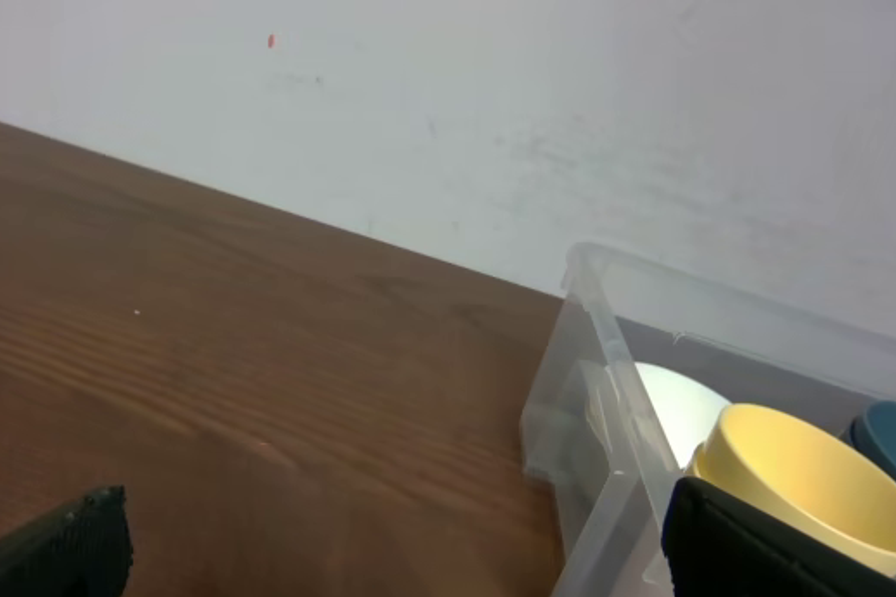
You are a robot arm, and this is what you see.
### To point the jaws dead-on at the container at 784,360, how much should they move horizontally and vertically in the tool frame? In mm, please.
right: 282 mm, down: 132 mm

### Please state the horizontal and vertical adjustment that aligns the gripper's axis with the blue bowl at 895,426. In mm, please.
right: 327 mm, down: 150 mm

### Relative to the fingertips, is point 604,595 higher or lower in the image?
lower

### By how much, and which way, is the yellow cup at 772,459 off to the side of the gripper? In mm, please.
right: 161 mm

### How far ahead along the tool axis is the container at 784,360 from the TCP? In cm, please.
26.8 cm

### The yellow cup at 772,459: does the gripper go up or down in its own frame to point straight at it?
down

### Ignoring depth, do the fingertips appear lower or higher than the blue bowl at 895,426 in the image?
lower

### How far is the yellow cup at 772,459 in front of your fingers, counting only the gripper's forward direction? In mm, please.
110 mm

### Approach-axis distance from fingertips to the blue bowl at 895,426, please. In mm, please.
218 mm

